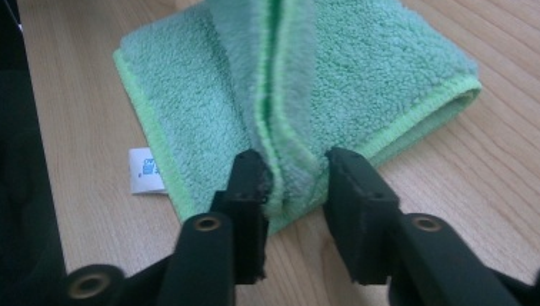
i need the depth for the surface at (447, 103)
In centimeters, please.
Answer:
10.0 centimeters.
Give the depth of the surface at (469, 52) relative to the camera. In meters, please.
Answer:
0.141 meters.
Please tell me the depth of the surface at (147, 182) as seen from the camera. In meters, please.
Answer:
0.140 meters.
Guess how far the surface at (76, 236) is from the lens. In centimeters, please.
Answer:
13.6 centimeters.
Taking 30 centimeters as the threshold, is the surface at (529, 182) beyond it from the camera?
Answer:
No.
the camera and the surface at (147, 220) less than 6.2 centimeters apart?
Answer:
No.
